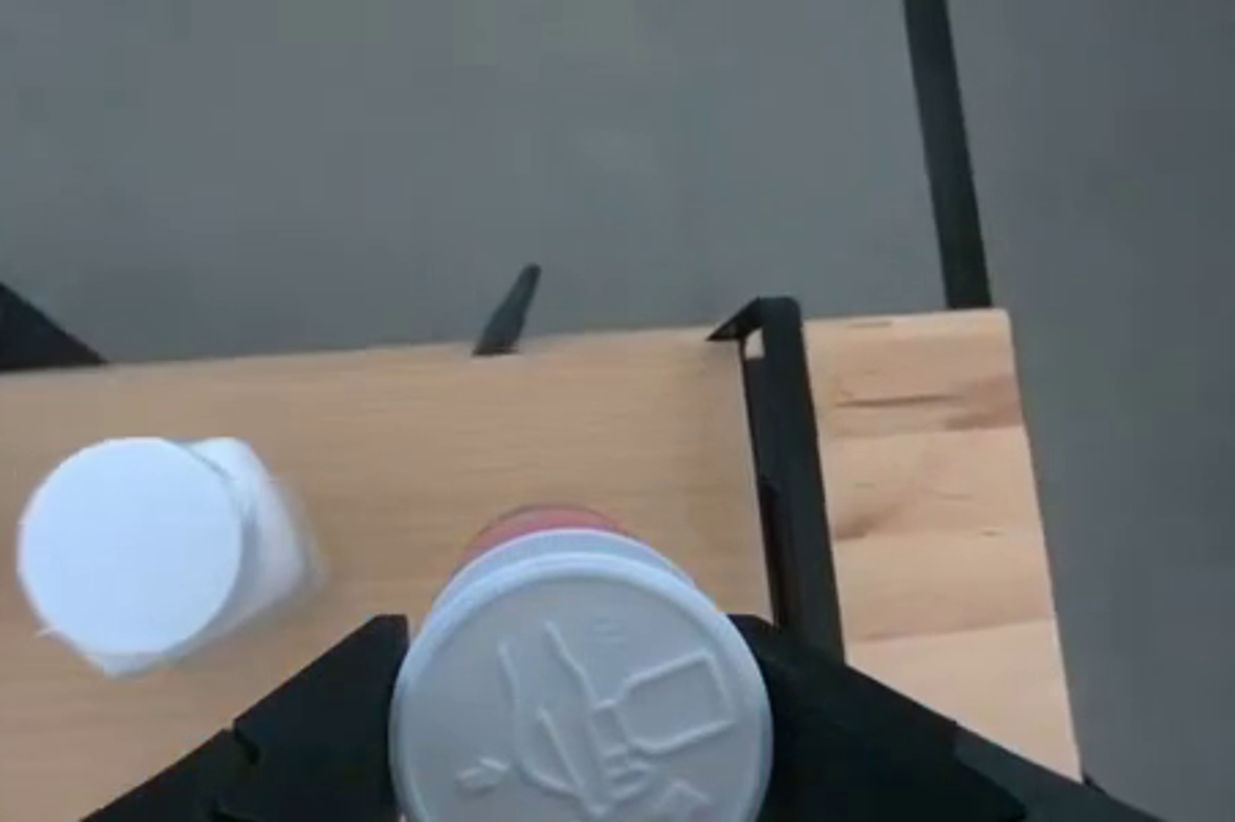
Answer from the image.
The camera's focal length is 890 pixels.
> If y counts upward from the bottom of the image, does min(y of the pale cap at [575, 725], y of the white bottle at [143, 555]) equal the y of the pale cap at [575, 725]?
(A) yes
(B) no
(A) yes
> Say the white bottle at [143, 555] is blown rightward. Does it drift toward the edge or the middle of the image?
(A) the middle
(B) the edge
(A) the middle
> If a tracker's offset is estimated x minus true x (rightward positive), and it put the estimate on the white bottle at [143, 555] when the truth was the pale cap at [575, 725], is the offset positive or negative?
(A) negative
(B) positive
(A) negative
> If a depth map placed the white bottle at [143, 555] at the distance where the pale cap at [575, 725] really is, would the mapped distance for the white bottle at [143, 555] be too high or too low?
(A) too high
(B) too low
(B) too low
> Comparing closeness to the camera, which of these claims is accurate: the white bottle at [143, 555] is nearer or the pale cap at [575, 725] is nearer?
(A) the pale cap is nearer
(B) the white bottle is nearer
(A) the pale cap is nearer
